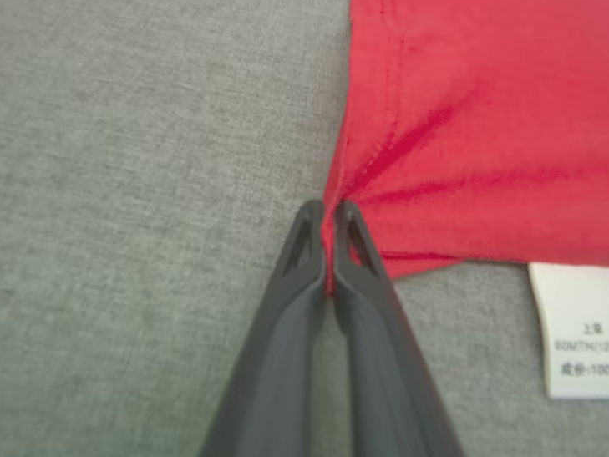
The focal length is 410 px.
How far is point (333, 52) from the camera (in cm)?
14.2
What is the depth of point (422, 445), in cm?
5.4
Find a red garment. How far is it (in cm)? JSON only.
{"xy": [601, 119], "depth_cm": 14.0}
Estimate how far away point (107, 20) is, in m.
0.136
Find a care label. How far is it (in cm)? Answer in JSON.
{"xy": [591, 332], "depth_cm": 9.6}
